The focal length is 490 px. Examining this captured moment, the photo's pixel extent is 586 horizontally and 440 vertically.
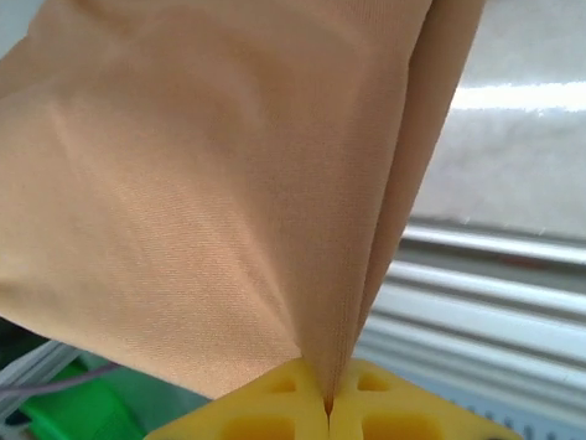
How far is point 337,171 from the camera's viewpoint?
0.349 ft

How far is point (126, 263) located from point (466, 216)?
140 millimetres

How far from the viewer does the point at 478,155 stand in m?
0.19

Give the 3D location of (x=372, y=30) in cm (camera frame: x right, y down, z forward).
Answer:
(2.0, -4.7, 11.8)

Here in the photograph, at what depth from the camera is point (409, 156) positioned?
0.13 metres

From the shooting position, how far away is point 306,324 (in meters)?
0.09

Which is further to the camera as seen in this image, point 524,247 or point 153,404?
point 153,404

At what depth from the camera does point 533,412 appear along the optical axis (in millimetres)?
252

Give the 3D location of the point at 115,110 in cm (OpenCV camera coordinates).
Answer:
(-4.9, -3.1, 13.7)

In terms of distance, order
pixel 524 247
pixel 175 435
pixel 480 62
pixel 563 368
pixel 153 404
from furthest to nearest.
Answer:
pixel 153 404 → pixel 563 368 → pixel 524 247 → pixel 480 62 → pixel 175 435

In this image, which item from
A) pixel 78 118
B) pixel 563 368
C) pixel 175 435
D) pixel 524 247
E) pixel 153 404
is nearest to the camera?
pixel 175 435

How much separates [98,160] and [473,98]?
0.13 m

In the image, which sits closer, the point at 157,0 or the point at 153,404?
the point at 157,0

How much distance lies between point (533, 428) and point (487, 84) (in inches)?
7.74

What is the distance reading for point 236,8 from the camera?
0.15 m

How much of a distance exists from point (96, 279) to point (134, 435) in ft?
2.41

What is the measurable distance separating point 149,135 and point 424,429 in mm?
100

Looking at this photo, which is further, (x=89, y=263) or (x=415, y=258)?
(x=415, y=258)

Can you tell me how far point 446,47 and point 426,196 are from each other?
0.307ft

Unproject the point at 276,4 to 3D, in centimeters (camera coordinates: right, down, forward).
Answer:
(-0.5, -6.3, 14.1)

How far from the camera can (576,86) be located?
153 millimetres

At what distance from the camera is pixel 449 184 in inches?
8.05

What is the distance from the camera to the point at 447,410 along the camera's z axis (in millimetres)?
69
